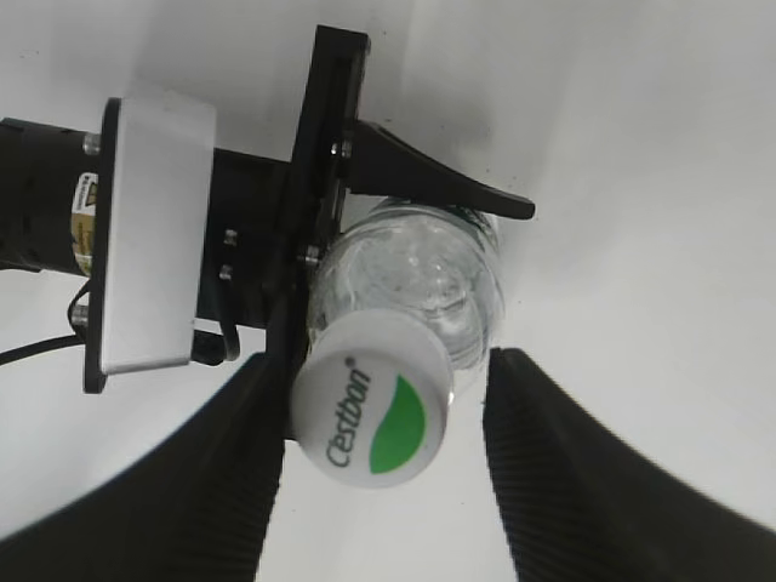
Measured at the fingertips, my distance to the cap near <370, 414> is 0.8 inches.
